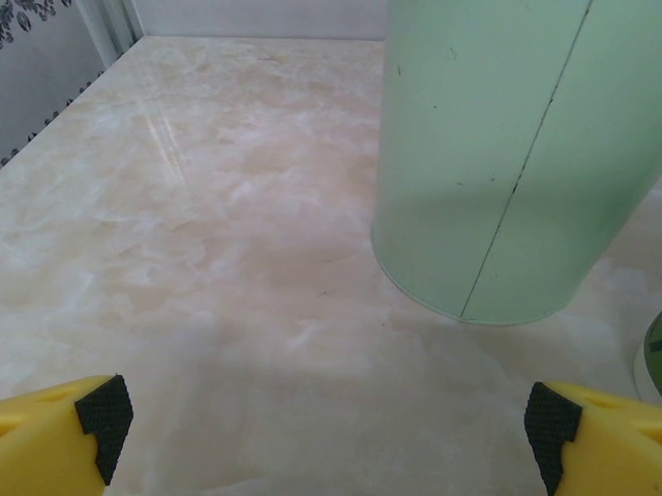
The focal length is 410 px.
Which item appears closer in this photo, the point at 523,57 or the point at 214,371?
the point at 523,57

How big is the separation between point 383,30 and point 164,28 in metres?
0.234

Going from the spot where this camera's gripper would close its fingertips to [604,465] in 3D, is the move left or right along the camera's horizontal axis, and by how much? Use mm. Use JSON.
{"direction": "right", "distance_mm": 48}

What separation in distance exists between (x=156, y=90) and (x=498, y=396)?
13.00 inches

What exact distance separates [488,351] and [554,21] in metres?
0.125

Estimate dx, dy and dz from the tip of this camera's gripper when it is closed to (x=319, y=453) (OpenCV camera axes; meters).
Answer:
(-0.003, 0.039, 0.053)

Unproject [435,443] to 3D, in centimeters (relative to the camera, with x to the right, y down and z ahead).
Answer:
(4.1, 7.0, 14.7)

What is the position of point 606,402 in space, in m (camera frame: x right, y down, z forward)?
(0.056, 0.030, 0.079)

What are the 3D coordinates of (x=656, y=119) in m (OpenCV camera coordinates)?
(0.083, -0.033, 0.101)

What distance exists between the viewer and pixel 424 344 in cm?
17.3

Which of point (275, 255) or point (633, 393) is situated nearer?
point (633, 393)

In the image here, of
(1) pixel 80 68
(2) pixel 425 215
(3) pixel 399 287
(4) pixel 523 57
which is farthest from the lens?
(1) pixel 80 68

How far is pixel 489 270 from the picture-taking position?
0.151 meters

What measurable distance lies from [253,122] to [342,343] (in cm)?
18.7

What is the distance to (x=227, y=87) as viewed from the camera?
0.330 meters

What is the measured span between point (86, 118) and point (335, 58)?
0.684ft

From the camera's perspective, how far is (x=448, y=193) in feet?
0.449

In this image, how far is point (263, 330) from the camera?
0.182m

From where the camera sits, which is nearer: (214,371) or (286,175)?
(214,371)

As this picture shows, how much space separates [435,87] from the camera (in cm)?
11.7

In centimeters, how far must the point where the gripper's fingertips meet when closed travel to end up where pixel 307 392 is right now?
7.2

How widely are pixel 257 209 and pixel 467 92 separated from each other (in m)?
0.147

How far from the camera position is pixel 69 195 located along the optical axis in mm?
250

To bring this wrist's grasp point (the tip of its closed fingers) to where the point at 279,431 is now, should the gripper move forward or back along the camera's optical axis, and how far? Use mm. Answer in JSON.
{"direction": "forward", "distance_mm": 59}

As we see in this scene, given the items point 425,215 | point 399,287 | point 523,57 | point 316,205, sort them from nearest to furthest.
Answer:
point 523,57, point 425,215, point 399,287, point 316,205

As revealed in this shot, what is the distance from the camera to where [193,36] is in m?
0.438

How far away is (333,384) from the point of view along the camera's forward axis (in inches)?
6.44
